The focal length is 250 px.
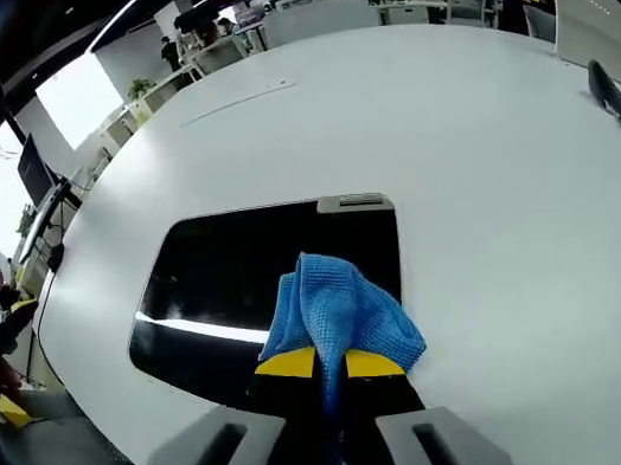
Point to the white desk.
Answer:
(492,187)

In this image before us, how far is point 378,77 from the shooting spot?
1.119 feet

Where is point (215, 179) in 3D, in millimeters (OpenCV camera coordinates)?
(-116, -65, 284)

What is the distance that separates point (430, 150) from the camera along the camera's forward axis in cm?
20.3

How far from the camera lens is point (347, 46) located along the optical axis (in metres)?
0.54

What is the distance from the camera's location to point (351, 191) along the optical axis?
0.657 ft

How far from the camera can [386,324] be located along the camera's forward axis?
0.343ft

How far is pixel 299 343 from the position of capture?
0.11 metres

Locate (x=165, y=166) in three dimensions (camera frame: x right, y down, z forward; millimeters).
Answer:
(-258, -119, 378)

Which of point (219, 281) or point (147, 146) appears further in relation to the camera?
point (147, 146)

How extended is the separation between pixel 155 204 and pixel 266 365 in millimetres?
314

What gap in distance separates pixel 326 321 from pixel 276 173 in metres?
0.18

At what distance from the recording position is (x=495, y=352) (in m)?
0.10

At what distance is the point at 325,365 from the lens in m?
0.09

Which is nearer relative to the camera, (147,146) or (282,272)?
(282,272)

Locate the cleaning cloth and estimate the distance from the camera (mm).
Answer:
(340, 317), 102 mm

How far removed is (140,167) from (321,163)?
44.6cm

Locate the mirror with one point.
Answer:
[243, 288]

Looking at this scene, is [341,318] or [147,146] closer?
[341,318]

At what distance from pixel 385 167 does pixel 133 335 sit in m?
0.28
